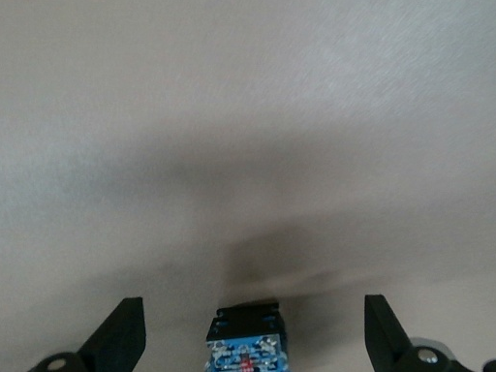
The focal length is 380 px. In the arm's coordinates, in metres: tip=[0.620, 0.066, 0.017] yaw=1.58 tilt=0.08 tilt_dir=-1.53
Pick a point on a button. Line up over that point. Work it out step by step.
Button: pixel (249, 355)
Spot straight below the gripper: (260, 280)
Gap right in the picture ≈ -0.002 m
Gap up in the picture ≈ -0.023 m
Picture right, in the arm's axes = (cos(yaw), sin(yaw)) = (cos(1.58), sin(1.58)) = (-0.009, 1.000)
Picture up, in the arm's axes = (-sin(yaw), cos(yaw)) = (-1.000, -0.009)
Move = gap right · picture right + gap up · picture up = -0.002 · (-0.009, 1.000) + (-0.023) · (-1.000, -0.009) = (0.023, -0.002) m
Target = tip + move = (0.620, 0.066) + (0.023, -0.002) = (0.643, 0.064) m
Length of the move = √(0.023² + (-0.002)²) = 0.023 m
Lined up already (within 0.02 m)? 0.023 ≥ 0.02, so no
